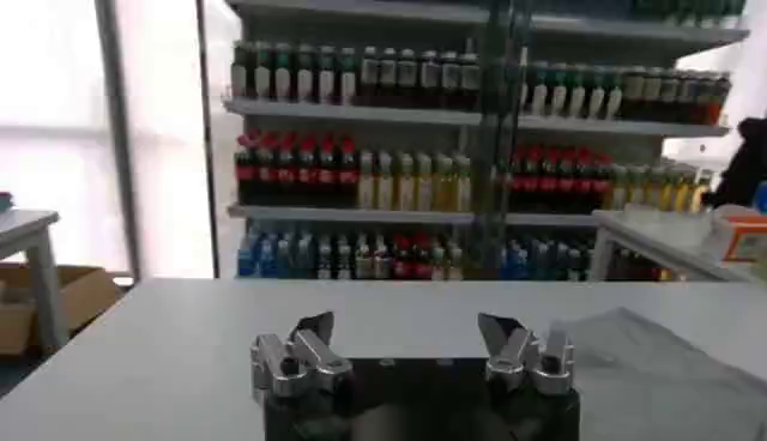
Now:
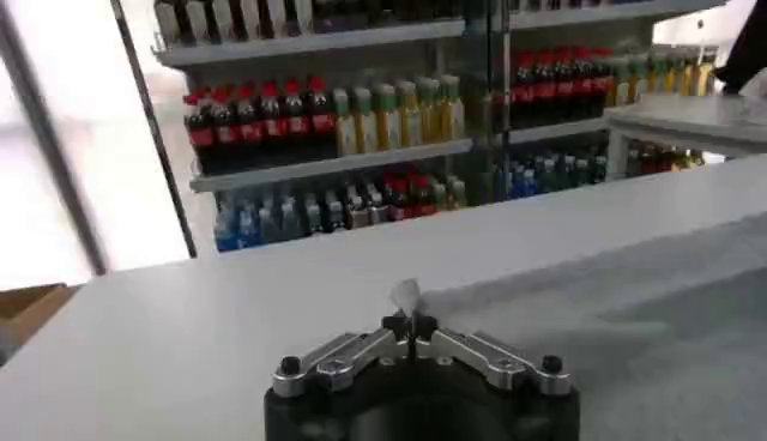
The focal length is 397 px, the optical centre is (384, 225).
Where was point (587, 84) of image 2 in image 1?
[587, 184]
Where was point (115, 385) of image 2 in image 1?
[151, 353]
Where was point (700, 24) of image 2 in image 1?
[702, 148]
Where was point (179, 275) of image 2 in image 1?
[203, 288]
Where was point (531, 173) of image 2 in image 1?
[525, 253]
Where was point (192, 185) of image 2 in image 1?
[228, 209]
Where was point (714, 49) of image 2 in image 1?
[711, 173]
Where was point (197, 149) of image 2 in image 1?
[238, 181]
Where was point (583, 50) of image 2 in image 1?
[589, 154]
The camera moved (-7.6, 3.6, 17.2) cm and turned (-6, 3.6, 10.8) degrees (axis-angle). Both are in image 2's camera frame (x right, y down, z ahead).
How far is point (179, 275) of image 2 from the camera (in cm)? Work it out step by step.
Match in image 1: (203, 288)
Lens distortion: small
Without the rotation = (203, 288) rotated by (6, -3.6, -10.8) degrees = (187, 283)
Shift in x = 187 - 179 = 8 px, too small to triangulate
Depth ~ 45.7 cm
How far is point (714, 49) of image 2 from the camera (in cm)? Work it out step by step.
Match in image 1: (711, 173)
Lens distortion: small
Without the rotation = (711, 173) rotated by (6, -3.6, -10.8) degrees = (660, 76)
Shift in x = 660 - 714 = -54 px
Pixels from centre = 660 - 384 = 276 px
Depth = (focal length * move right - pixels from centre * move ahead) / shift = (397 * (-7.6) - 276 * 17.2) / (-54) = (-3017.2 - 4747.2) / (-54) = -7764.4 / (-54) = 143.8 cm
